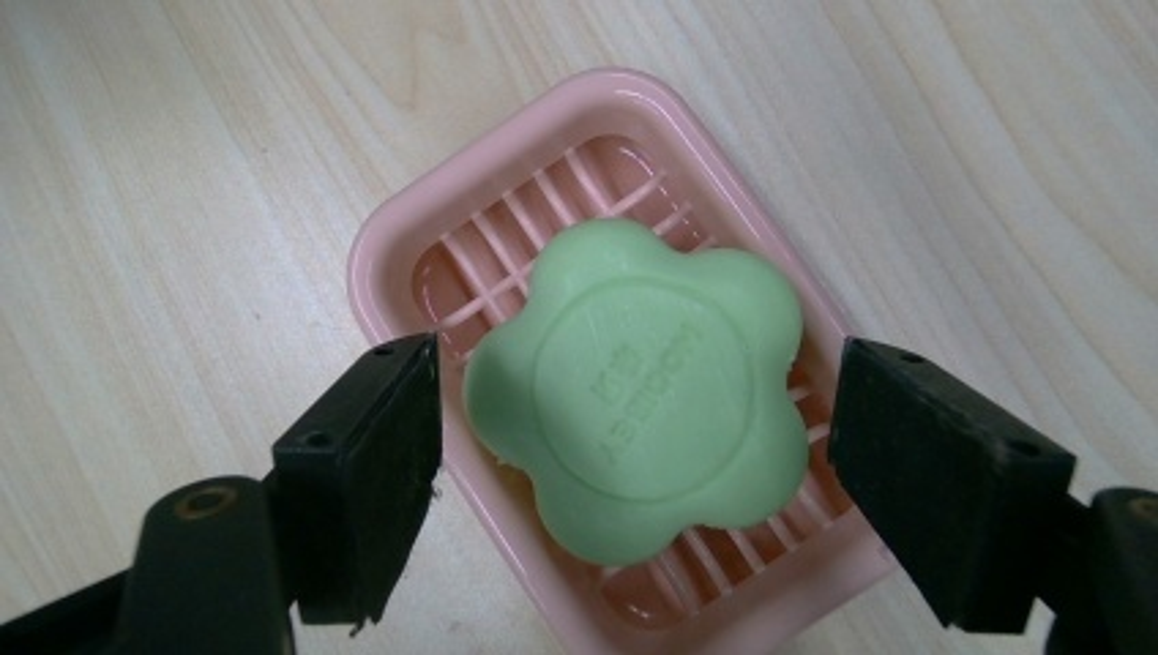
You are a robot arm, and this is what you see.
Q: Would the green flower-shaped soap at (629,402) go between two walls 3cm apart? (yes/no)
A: no
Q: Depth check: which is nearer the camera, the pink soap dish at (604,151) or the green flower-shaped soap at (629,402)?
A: The green flower-shaped soap is in front.
